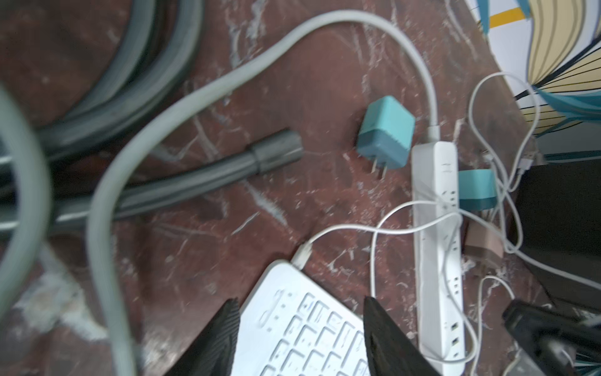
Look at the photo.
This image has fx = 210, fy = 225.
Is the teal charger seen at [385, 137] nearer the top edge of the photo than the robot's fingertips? yes
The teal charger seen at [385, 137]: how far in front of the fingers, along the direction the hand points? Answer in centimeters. 10.4
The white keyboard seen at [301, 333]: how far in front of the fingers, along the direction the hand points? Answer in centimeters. 3.0
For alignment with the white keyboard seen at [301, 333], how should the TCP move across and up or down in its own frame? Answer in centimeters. 0.1 to the right, 7.2 down
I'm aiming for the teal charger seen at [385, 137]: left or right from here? right
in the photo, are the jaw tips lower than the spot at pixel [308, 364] no
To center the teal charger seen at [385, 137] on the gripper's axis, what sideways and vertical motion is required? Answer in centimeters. 6.8 to the right, 4.5 up
